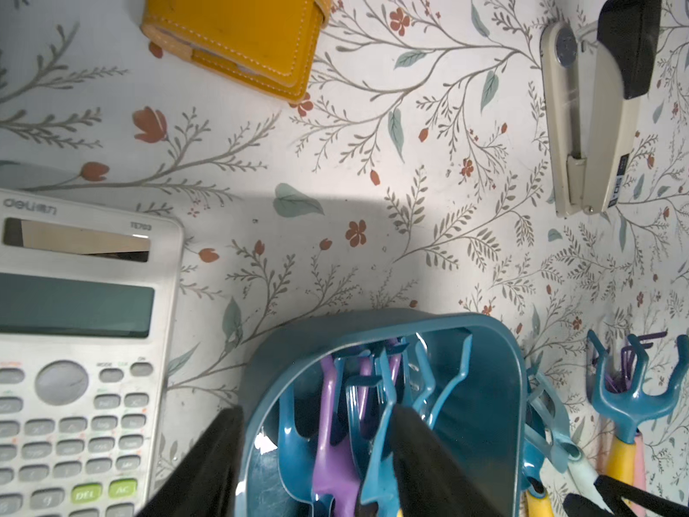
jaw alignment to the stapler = 23.0 cm to the right; 3.8 cm up.
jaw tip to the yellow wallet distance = 15.5 cm.
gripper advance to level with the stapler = 18.3 cm.
